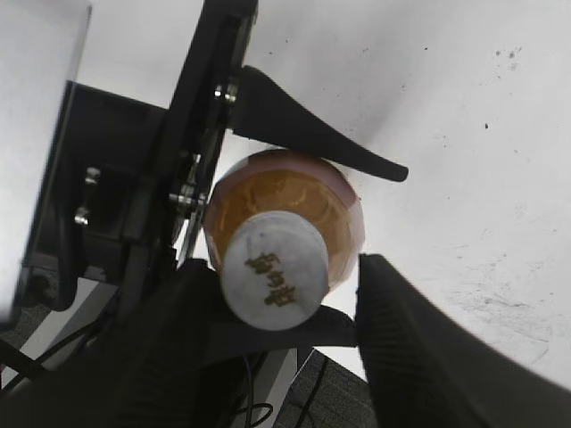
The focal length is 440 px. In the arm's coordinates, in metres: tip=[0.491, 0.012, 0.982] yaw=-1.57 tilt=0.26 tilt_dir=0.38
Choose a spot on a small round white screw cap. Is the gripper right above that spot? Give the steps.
Small round white screw cap: at (274, 270)
Going straight down, the gripper lands at: (283, 289)
Offset right in the image ~ -0.001 m
Offset up in the image ~ 0.008 m
Image right, in the arm's axes = (cos(yaw), sin(yaw)) = (cos(-1.57), sin(-1.57)) = (0.001, -1.000)
Image up, in the arm's axes = (-sin(yaw), cos(yaw)) = (1.000, 0.001)
Move = offset right * image right + offset up * image up = -0.001 * (0.001, -1.000) + 0.008 * (1.000, 0.001) = (0.008, 0.001) m
Goal = tip + move = (0.491, 0.012) + (0.008, 0.001) = (0.499, 0.013) m
Length of the move = sqrt(0.008**2 + 0.001**2) = 0.008 m
Lined up (within 0.02 m)? 0.008 < 0.02, so yes
